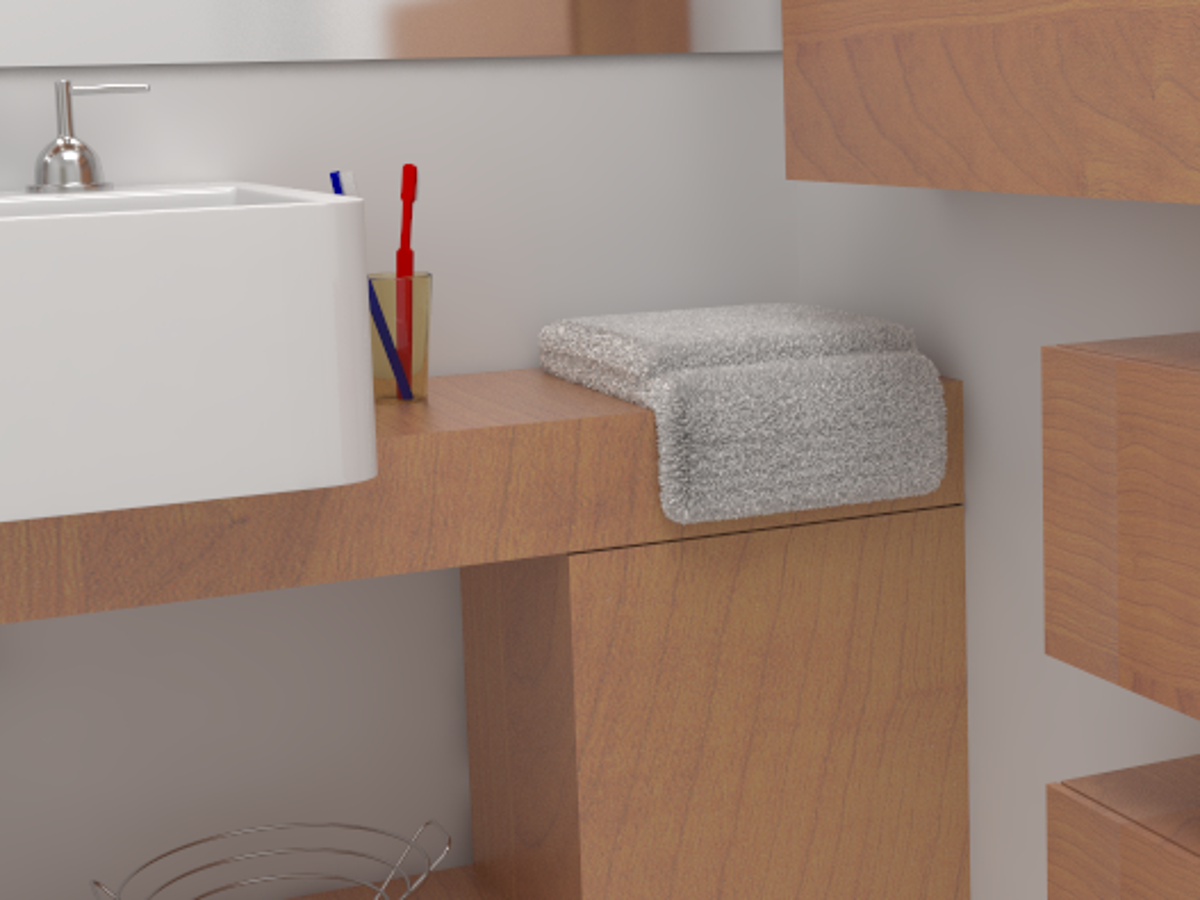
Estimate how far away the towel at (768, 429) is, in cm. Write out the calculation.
Edges: (541, 365), (913, 336)
Physical size ≈ 38.0 cm
Size in the image = √((913 − 541)² + (365 − 336)²) = 373 px
Focal length ≈ 2020 px
Distance = focal length × physical size / size in the image = 2020 × 38.0 / 373 = 205.8 cm
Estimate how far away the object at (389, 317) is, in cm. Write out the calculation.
Edges: (392, 273), (392, 399)
Physical size ≈ 12.3 cm
Size in the image = 399 − 273 = 126 px
Distance = focal length × physical size / size in the image = 2020 × 12.3 / 126 = 197.2 cm
